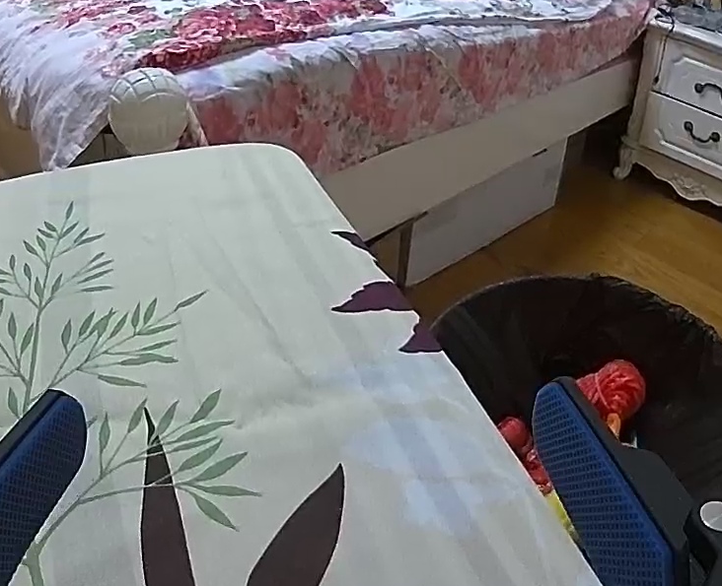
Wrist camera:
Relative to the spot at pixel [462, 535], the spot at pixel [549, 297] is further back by 25 cm.
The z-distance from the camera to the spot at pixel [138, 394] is 27 cm.
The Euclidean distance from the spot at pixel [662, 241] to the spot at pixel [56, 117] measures 157 cm.
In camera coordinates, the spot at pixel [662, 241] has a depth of 160 cm.
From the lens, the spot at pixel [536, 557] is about 22 cm away.
